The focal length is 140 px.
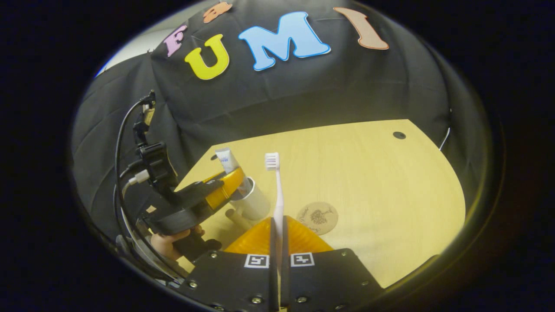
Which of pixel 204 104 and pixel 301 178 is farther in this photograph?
pixel 204 104

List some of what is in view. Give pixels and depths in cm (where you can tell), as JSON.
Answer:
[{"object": "light wooden table", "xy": [381, 173], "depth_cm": 26.7}, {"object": "round coaster", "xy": [318, 216], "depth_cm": 23.5}, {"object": "tube", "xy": [225, 159]}, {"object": "pink toothbrush", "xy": [280, 207], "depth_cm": 14.6}, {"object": "cup", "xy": [253, 203], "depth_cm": 24.5}]

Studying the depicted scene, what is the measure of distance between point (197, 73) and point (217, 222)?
2.990ft

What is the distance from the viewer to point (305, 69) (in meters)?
0.450

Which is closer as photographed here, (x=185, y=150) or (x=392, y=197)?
(x=392, y=197)

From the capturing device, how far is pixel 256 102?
0.654m

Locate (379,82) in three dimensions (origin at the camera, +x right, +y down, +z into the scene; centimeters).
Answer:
(40.8, -35.7, 35.6)

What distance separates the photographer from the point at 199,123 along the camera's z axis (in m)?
0.795

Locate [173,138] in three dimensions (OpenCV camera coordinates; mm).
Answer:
(-755, -176, 784)

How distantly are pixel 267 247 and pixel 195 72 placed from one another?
996 millimetres

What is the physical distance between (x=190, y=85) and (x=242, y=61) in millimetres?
424

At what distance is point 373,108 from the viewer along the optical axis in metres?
0.455

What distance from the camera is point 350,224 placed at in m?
0.202

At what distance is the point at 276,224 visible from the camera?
12.7 cm

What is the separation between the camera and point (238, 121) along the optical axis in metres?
0.770

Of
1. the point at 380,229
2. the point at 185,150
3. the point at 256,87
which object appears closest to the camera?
the point at 380,229

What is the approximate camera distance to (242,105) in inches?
27.12

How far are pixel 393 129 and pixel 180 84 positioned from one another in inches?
49.60
